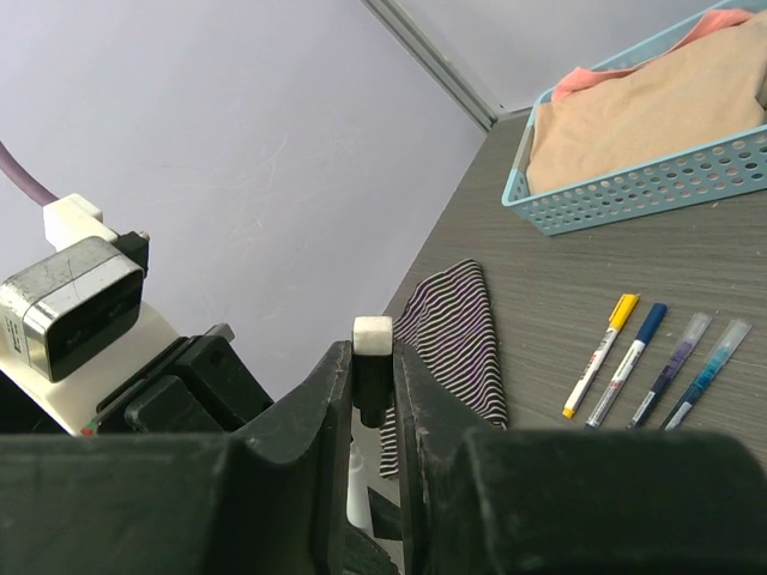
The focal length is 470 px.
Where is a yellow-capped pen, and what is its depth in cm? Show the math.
Pixel: (624, 306)
Edges: (563, 415), (632, 293)
Span in the image = sqrt((632 - 563)**2 + (415 - 293)**2) = 140 px
Actual span ~ 14.0 cm
Depth = focal length * actual span / span in the image = 470 * 14.0 / 140 = 47.0 cm
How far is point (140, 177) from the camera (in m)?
0.687
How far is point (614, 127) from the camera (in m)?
0.532
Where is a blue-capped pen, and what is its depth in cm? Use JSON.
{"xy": [659, 310], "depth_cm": 43.9}
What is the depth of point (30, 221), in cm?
63.0
